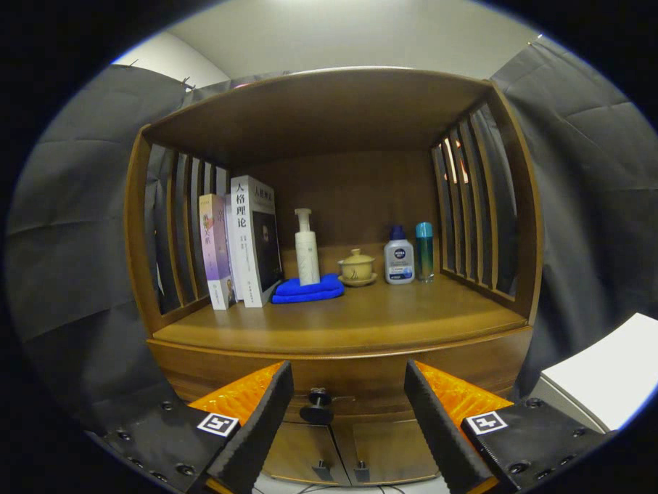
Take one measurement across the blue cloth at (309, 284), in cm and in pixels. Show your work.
True span: about 12.1 cm
Edges: (276, 289), (339, 281)
Span in the image = sqrt((339 - 276)^2 + (289 - 281)^2) = 64 px
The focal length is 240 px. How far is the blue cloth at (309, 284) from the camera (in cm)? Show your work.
Distance = focal length * true span / span in the image = 240 * 12.1 / 64 = 45.4 cm
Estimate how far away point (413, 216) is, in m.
0.58
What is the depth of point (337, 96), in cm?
27.2
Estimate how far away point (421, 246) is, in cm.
50.3
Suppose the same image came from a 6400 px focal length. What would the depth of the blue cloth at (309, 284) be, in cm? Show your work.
Distance = focal length * true span / span in the image = 6400 * 12.1 / 64 = 1210.0 cm
